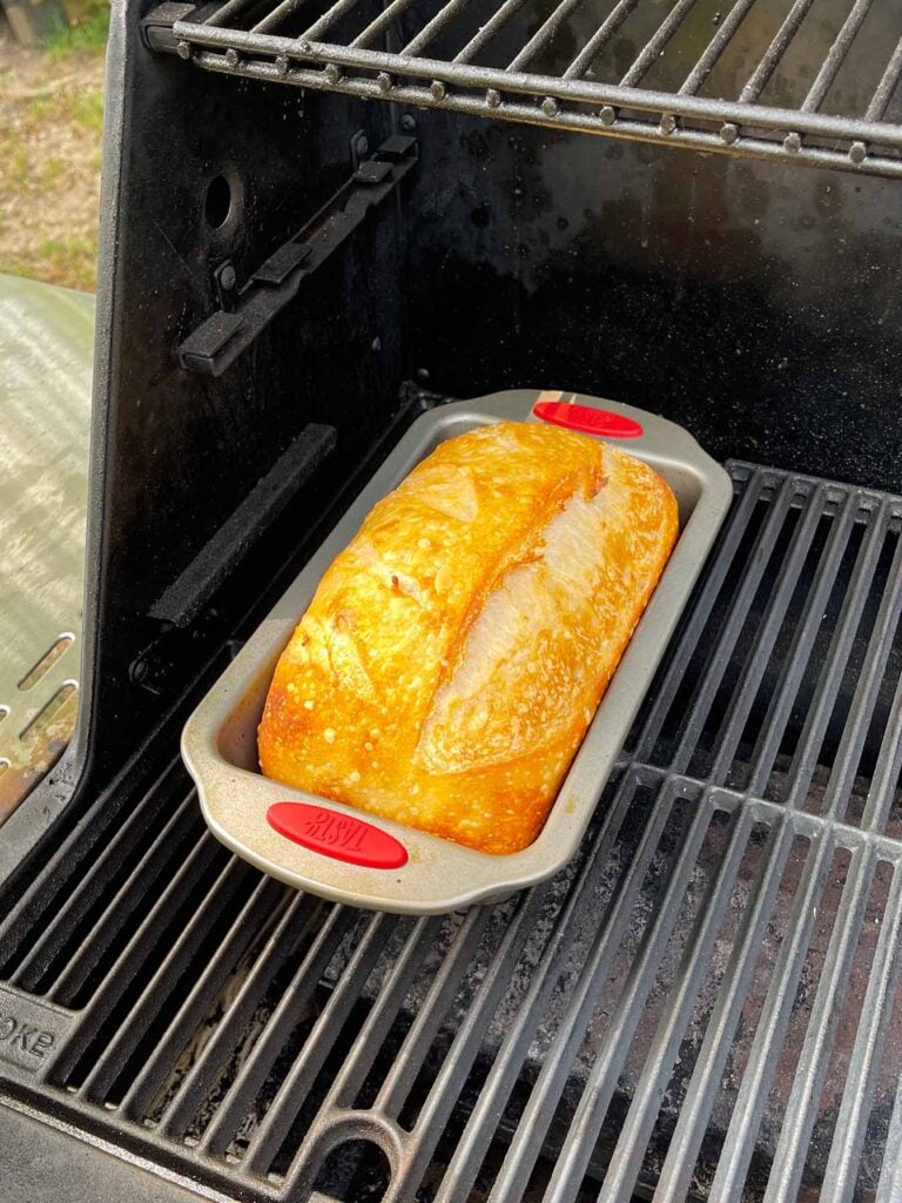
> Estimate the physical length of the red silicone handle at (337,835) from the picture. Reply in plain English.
In real life, the red silicone handle at (337,835) is about 6.0 cm long.
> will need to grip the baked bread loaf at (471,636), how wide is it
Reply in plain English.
The real-world width of the baked bread loaf at (471,636) is close to 13.0 cm.
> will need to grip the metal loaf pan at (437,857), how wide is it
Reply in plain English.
Measured across, the metal loaf pan at (437,857) comes to 16.5 cm.
